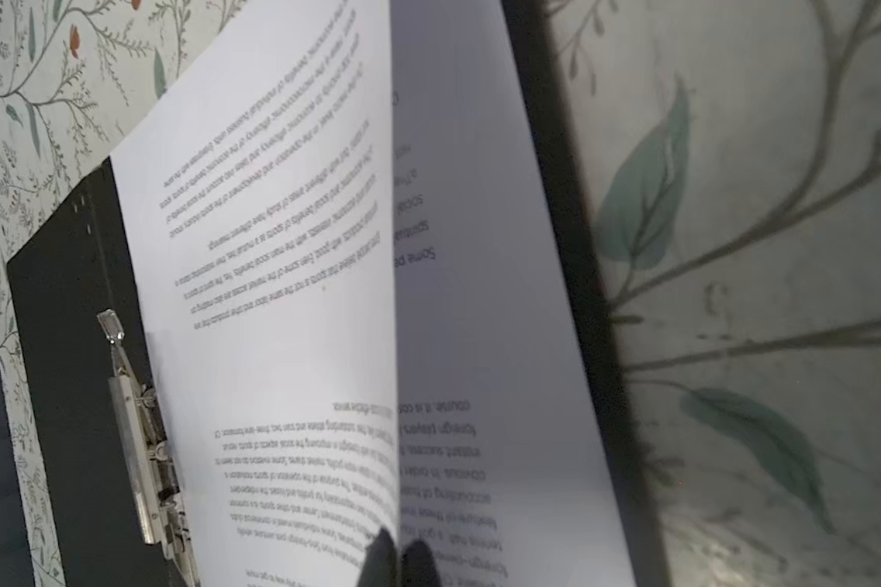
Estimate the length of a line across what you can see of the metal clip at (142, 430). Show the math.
True size ~ 11.1 cm
Edge pixels: (118, 318), (171, 560)
Size in the image = sqrt((171 - 118)**2 + (560 - 318)**2) = 248 px
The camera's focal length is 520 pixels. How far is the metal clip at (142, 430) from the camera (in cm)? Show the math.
Depth = focal length * true size / size in the image = 520 * 11.1 / 248 = 23.3 cm
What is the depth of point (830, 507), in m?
0.085
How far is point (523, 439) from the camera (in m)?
0.120
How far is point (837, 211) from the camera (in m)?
0.080
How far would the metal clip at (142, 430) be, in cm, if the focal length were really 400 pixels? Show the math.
Depth = focal length * true size / size in the image = 400 * 11.1 / 248 = 17.9 cm
